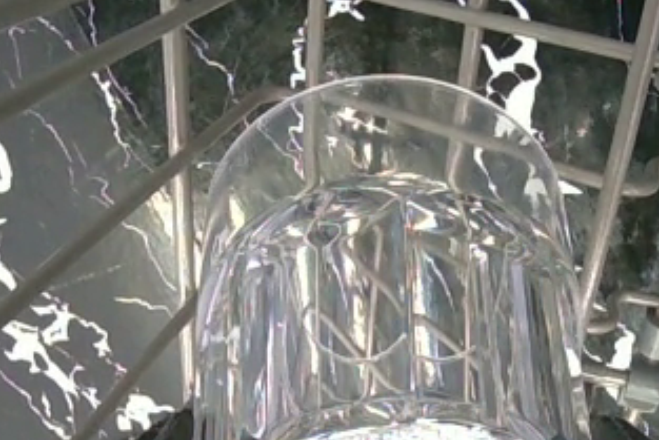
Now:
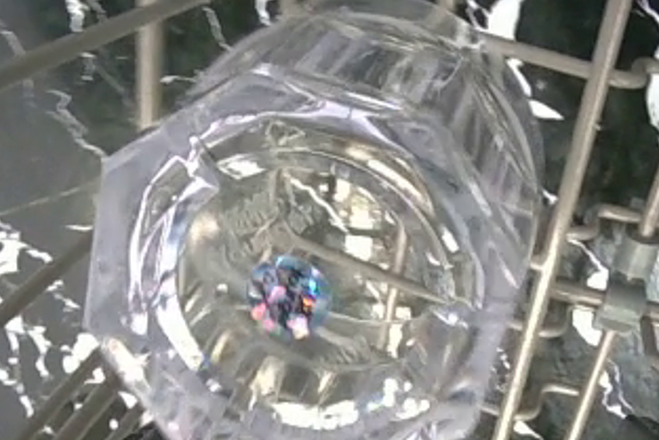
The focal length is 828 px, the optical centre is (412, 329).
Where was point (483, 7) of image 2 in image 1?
[500, 92]
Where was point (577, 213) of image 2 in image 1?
[602, 281]
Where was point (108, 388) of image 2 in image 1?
out of view
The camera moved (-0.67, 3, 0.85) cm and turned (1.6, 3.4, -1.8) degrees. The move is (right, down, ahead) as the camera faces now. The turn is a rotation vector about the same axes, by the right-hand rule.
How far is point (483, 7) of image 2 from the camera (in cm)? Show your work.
Match in image 1: (500, 92)
Lens distortion: small
Without the rotation = (500, 92) rotated by (-1.6, -3.4, 1.8) degrees = (457, 120)
Shift in y = 120 − 7 = 113 px
Pixels from centre = 120 − 329 = -209 px
Depth = (focal length × move down − pixels from centre × move ahead) ÷ shift = (828 × 3 − (-209) × 0.85) ÷ 113 = (2484 − (-177.65)) ÷ 113 = 2661.65 ÷ 113 = 23.6 cm
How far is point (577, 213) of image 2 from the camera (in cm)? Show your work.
Match in image 1: (602, 281)
Lens distortion: small
Without the rotation = (602, 281) rotated by (-1.6, -3.4, 1.8) degrees = (552, 310)
Shift in y = 310 − 213 = 97 px
Pixels from centre = 310 − 329 = -19 px
Depth = (focal length × move down − pixels from centre × move ahead) ÷ shift = (828 × 3 − (-19) × 0.85) ÷ 97 = (2484 − (-16.15)) ÷ 97 = 2500.15 ÷ 97 = 25.8 cm
